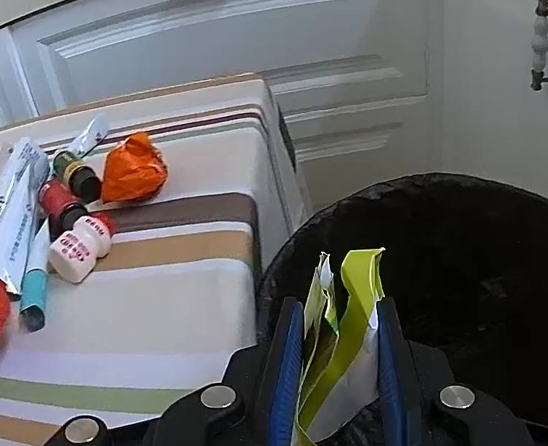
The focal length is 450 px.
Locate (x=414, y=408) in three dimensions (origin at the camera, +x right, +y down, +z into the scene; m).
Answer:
(0.025, 0.035, 0.076)

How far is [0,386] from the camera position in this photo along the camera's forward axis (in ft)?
0.59

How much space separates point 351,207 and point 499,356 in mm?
210

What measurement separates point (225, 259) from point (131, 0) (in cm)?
64.7

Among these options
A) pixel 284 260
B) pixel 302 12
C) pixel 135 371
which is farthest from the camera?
pixel 302 12

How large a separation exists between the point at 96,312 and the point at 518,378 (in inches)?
13.92

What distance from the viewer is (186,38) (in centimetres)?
73.6

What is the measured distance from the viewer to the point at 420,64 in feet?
2.57

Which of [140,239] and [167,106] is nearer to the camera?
[140,239]

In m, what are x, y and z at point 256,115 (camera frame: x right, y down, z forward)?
(-0.016, -0.089, 0.368)

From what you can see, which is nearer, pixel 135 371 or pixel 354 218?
pixel 135 371

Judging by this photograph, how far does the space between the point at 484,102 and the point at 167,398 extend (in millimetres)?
658

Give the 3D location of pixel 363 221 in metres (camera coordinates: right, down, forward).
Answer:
(0.073, -0.001, 0.363)

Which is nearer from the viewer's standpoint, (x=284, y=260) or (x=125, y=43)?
(x=284, y=260)

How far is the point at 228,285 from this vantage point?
0.689 ft

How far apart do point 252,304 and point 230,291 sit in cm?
1.2

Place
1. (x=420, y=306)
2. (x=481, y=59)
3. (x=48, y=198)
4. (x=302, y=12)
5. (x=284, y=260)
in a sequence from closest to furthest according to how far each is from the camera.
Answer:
(x=48, y=198)
(x=284, y=260)
(x=420, y=306)
(x=481, y=59)
(x=302, y=12)

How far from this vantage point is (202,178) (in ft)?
0.97

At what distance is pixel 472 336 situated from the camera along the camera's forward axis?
404 mm

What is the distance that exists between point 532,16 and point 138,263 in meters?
0.52

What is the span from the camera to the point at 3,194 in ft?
0.92

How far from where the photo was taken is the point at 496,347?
38.3 cm

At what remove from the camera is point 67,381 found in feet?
0.58
